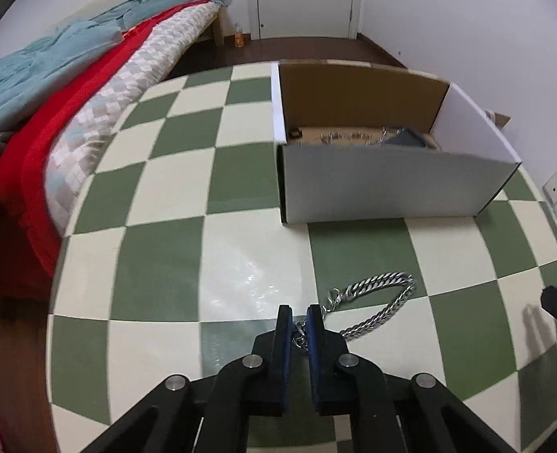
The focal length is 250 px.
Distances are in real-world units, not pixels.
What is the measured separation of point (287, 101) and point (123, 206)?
0.584 feet

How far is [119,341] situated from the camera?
0.444ft

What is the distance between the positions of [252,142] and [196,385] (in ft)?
0.688

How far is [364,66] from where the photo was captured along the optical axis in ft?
0.593

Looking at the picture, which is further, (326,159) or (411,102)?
(411,102)

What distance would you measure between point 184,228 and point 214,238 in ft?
0.089

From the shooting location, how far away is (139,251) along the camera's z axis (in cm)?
17.2

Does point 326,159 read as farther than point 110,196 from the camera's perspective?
No

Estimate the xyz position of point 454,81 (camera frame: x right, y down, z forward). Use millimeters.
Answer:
(829, -738, 840)

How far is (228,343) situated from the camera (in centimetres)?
13.5

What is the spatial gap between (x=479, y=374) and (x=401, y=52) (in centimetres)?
181.3

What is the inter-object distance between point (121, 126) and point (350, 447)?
41.8cm

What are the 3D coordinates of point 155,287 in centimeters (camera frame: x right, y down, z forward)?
(-8.7, 4.1, 15.6)

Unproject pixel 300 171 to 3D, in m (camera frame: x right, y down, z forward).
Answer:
(0.012, -0.030, 0.133)

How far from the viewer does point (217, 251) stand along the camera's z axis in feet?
0.554

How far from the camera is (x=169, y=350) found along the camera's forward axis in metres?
0.133

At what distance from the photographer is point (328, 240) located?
0.554 feet

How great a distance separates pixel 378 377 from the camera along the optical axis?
0.196 feet

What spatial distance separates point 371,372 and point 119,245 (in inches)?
7.83

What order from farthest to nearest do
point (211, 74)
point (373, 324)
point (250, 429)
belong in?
point (211, 74) → point (373, 324) → point (250, 429)

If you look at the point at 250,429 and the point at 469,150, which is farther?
the point at 469,150

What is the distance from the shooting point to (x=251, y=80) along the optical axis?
1.021ft

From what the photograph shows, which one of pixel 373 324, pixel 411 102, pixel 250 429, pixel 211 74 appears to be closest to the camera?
pixel 250 429
